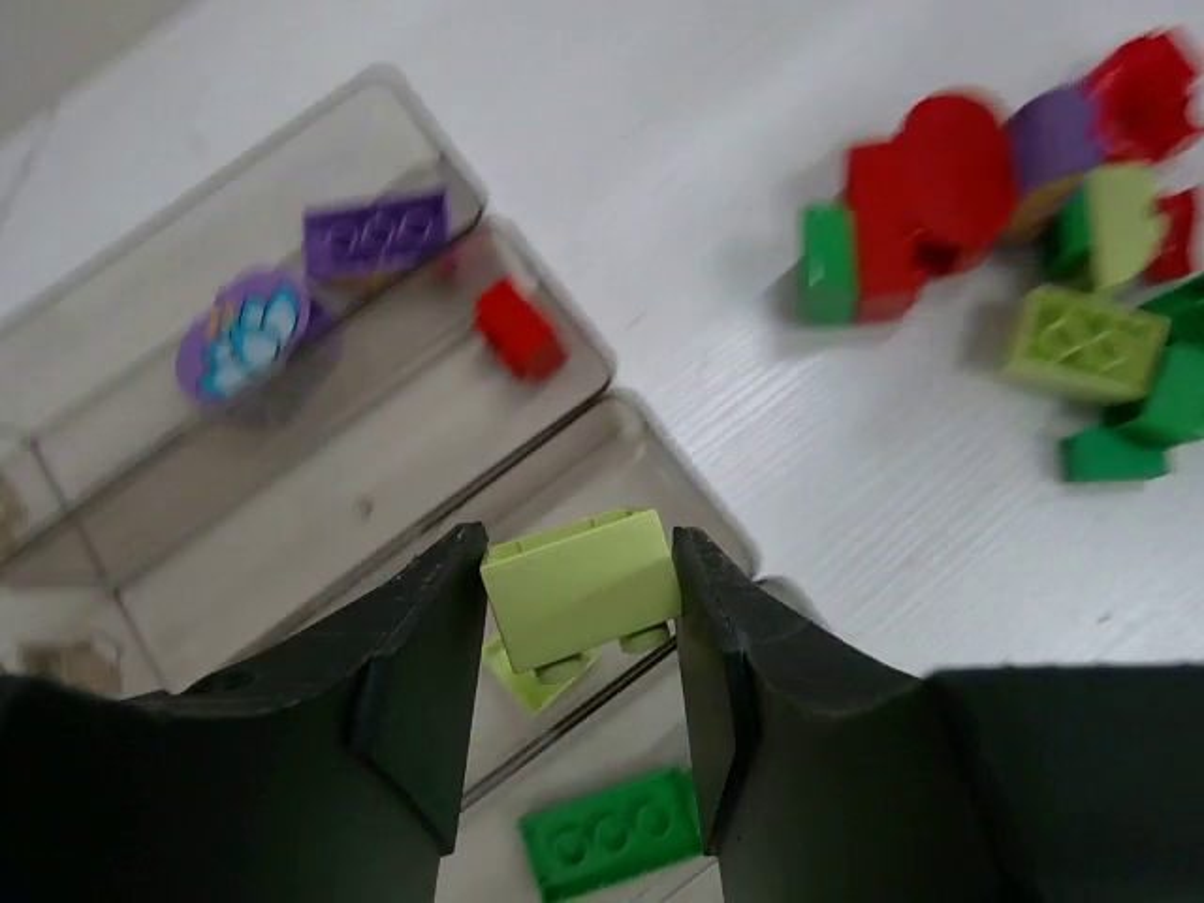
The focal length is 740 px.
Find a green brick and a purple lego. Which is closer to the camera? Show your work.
Green brick: pixel (1084, 348), depth ≈ 27.8 cm
Purple lego: pixel (382, 236), depth ≈ 31.0 cm
Depths: 27.8 < 31.0
Answer: green brick
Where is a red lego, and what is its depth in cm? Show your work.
Location: (512, 324)
Edge pixels: (485, 291), (551, 373)
Size in pixels = √((551 - 485)² + (373 - 291)²) = 105 px
Physical size ≈ 4.2 cm
Depth = focal length × physical size / size in pixels = 740 × 4.2 / 105 = 29.6 cm
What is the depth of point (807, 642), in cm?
8.6
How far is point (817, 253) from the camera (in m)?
0.266
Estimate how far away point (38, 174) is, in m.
0.351
